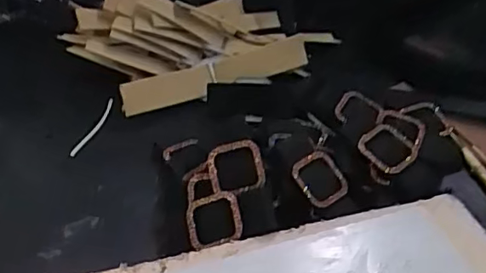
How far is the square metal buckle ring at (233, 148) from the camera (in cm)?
29.3
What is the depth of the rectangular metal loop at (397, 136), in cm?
31.9
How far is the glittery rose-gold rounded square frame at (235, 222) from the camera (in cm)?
28.7
